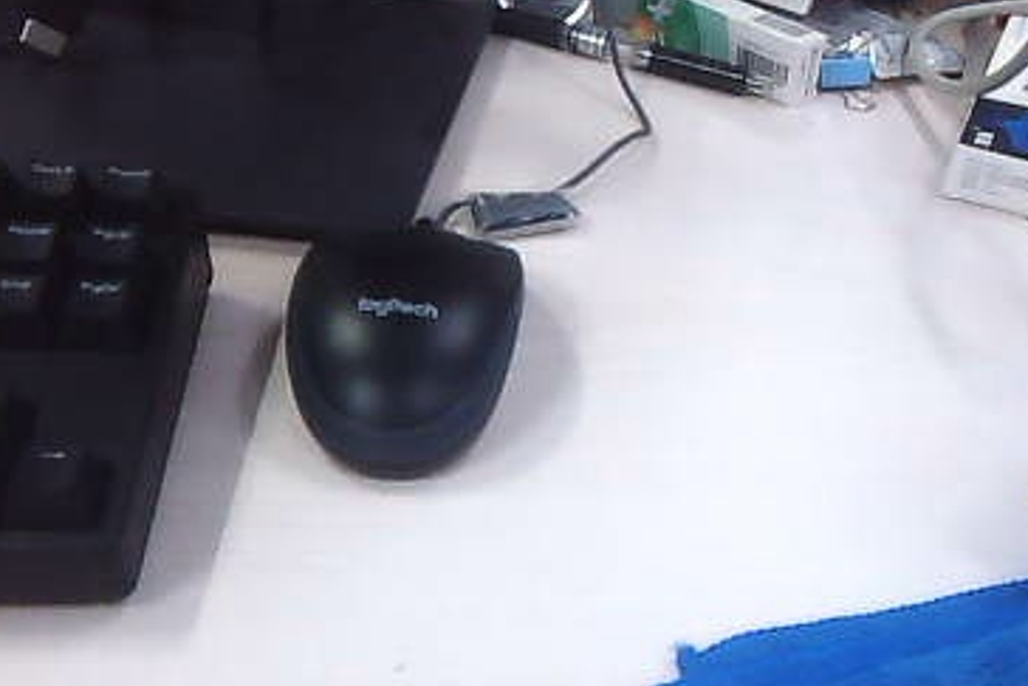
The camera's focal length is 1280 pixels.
Query: How wide is the black mouse at column 405, row 320 where the fingers would close on it? Tell me briefly.
Result: About 2.3 in.
